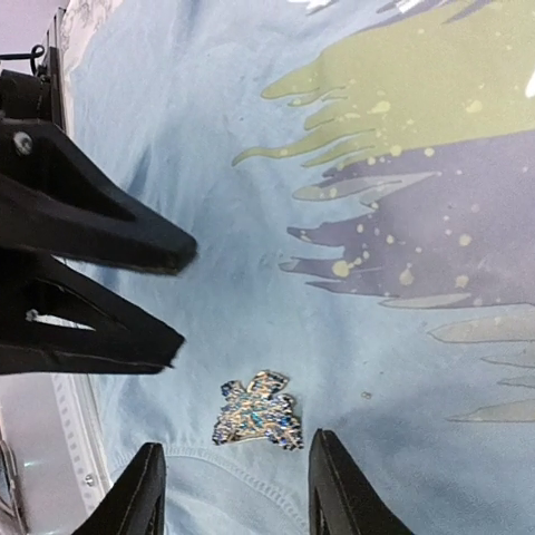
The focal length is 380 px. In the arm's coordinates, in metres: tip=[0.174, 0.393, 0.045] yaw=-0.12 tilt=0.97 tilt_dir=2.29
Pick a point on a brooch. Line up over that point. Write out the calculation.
Brooch: pixel (256, 412)
Where the gripper would land: (297, 432)
Gap right in the image ≈ -0.019 m
Gap up in the image ≈ 0.005 m
Image right, in the arm's axes = (cos(yaw), sin(yaw)) = (cos(-0.12), sin(-0.12)) = (0.993, -0.120)
Image up, in the arm's axes = (-sin(yaw), cos(yaw)) = (0.120, 0.993)
Move = gap right × image right + gap up × image up = -0.019 × (0.993, -0.120) + 0.005 × (0.120, 0.993) = (-0.018, 0.007) m
Target = tip + move = (0.174, 0.393) + (-0.018, 0.007) = (0.156, 0.400) m
Length of the move = √((-0.018)² + 0.007²) = 0.019 m
Lined up already (within 0.02 m)? 0.019 < 0.02, so yes
